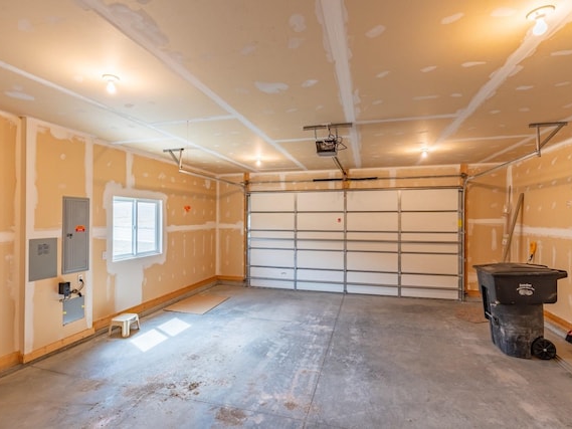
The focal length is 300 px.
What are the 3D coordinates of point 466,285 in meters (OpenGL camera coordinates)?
(3.54, -1.40, -5.98)

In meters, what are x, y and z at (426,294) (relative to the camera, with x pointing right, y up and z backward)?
(2.85, -1.64, -6.17)

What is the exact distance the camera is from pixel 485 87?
2.41 m

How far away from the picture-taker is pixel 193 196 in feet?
20.7

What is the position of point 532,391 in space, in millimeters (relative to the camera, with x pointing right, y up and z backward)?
(2259, -1626, -2822)

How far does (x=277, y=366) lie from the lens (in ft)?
10.6

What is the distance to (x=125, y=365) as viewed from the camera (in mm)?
3184

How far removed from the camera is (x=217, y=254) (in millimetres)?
7256

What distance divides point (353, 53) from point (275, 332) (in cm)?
361

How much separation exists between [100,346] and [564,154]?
659 cm

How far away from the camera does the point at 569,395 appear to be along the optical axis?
9.08 ft

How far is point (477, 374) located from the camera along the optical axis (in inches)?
123

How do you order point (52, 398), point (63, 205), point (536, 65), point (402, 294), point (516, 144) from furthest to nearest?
point (402, 294)
point (516, 144)
point (63, 205)
point (52, 398)
point (536, 65)

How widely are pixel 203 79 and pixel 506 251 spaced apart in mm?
5823

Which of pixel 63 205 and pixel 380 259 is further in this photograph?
pixel 380 259

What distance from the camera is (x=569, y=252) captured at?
13.3ft

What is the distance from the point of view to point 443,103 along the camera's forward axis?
108 inches

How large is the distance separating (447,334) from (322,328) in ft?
5.68

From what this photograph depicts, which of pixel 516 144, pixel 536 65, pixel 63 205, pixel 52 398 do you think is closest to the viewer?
pixel 536 65

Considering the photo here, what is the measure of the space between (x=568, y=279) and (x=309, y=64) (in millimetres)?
4539

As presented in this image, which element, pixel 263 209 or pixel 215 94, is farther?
pixel 263 209

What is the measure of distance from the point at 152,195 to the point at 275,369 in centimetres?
351

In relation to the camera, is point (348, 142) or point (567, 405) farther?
point (348, 142)
